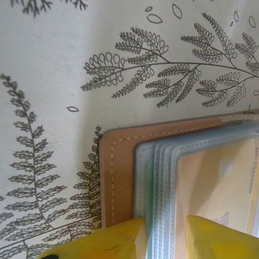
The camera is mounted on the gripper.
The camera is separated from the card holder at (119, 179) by 0.083 m.
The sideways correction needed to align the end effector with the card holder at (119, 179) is 0.016 m to the left.
